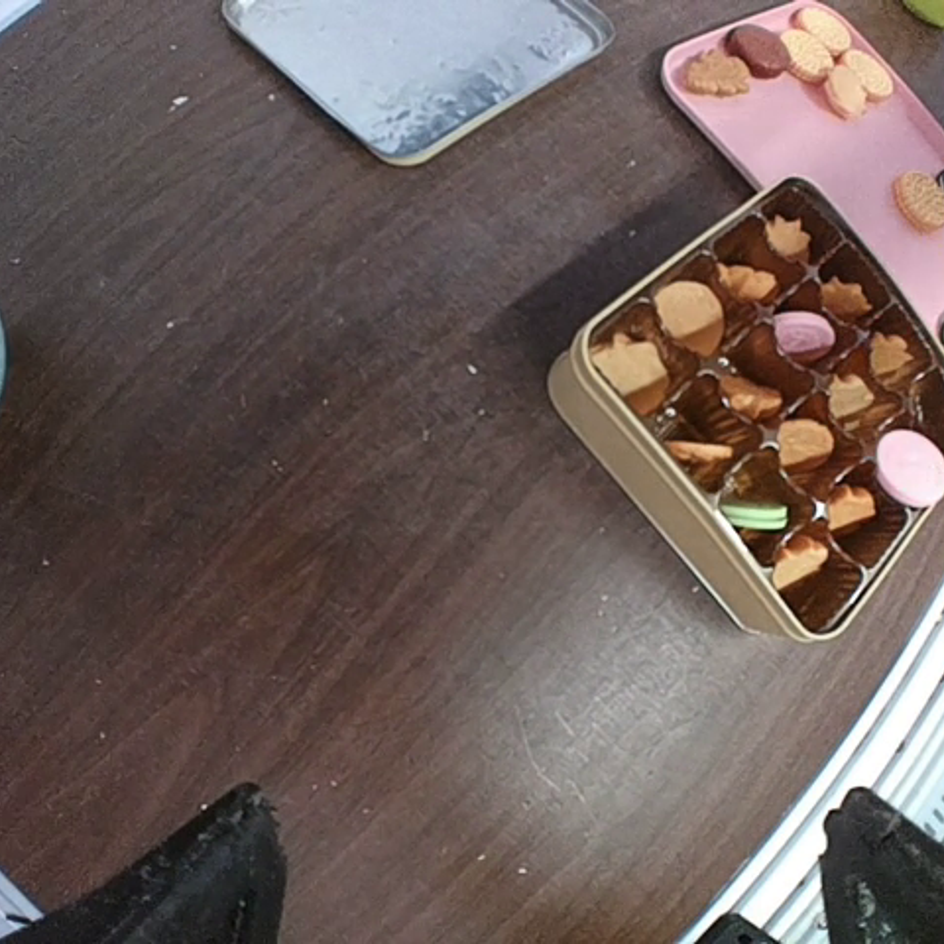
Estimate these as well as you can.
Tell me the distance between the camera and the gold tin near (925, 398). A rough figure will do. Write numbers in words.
thirty-three centimetres
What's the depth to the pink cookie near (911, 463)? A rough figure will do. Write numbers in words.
thirty-one centimetres
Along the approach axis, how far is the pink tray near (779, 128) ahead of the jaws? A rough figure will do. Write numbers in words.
thirty-eight centimetres
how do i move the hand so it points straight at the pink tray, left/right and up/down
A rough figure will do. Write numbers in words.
right by fifteen centimetres, up by fifteen centimetres
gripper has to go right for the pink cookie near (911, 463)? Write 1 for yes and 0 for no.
1
